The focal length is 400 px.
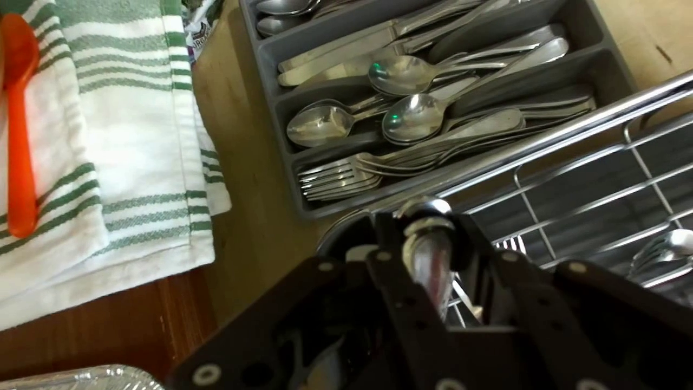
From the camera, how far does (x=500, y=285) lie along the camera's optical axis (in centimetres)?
11.2

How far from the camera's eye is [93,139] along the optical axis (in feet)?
0.864

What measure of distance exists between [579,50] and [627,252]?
0.190 m

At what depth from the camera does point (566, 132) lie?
256 mm

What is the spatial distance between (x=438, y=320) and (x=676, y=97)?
0.271m

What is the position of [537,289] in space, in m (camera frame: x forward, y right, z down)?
(0.102, 0.048, 0.024)

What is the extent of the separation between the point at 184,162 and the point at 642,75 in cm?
40.4

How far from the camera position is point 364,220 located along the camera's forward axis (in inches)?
9.09

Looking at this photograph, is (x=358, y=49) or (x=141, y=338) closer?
(x=141, y=338)

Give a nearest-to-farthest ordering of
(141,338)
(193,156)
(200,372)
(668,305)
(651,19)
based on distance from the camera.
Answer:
(200,372), (668,305), (141,338), (193,156), (651,19)

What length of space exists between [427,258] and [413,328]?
0.216 feet

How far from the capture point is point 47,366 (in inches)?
9.94

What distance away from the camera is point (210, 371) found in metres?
0.080

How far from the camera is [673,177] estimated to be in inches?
12.49

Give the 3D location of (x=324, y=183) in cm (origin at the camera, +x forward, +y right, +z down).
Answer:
(37.5, -2.4, -1.3)

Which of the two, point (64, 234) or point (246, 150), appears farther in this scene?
point (246, 150)

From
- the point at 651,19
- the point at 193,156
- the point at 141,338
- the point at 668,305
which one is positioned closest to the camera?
the point at 668,305

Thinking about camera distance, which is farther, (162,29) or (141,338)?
(162,29)

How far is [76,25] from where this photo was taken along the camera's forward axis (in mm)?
290

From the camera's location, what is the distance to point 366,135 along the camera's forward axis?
1.237 ft

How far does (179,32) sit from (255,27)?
0.124 meters

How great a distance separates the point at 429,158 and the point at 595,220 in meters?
0.144

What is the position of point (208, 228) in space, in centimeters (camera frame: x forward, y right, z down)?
(27.0, -9.6, 2.2)
